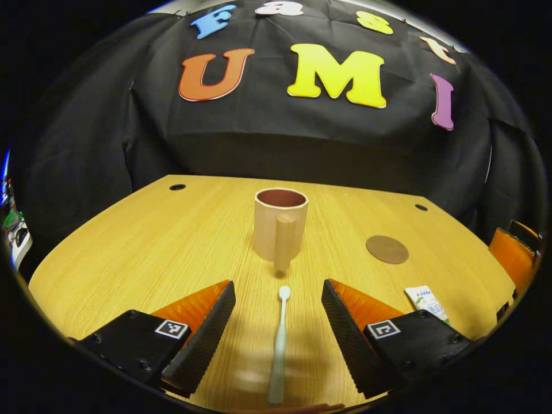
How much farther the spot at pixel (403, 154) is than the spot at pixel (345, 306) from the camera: 17.1 inches.
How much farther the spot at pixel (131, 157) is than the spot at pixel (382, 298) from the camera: 15.7 inches.
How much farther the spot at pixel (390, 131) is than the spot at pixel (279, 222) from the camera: 11.8 inches.
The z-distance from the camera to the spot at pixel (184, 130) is 22.3 inches.
